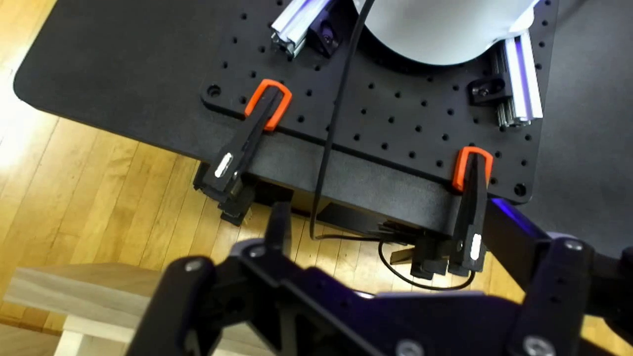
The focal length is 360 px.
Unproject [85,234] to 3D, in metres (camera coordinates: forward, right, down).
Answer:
(0.949, -0.611, 0.147)

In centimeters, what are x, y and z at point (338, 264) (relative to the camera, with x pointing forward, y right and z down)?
(105.7, 5.5, 25.2)

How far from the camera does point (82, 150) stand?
39.34 inches

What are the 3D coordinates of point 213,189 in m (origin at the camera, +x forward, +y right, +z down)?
(0.267, -0.077, 0.009)

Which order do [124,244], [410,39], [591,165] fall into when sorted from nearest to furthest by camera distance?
1. [410,39]
2. [591,165]
3. [124,244]

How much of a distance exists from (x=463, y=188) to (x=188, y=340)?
27.4 centimetres

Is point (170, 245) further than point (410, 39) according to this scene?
Yes

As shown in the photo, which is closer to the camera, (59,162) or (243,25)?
(243,25)

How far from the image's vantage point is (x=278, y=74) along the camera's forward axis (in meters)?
0.319

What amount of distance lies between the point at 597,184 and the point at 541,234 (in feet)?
0.924

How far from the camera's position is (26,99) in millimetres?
303

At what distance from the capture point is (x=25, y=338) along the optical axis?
0.789m

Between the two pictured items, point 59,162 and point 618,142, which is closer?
point 618,142

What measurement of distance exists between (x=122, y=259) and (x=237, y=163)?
85.3 cm

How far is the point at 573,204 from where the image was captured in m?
0.335

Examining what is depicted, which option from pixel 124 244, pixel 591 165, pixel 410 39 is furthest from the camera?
pixel 124 244

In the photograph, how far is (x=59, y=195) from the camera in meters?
0.963

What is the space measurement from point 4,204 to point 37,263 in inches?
7.15

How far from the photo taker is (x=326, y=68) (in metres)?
0.325

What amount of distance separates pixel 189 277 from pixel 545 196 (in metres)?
0.336

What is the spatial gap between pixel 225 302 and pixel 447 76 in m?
0.298

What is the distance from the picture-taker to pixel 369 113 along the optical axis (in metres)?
0.321

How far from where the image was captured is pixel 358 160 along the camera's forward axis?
322 mm
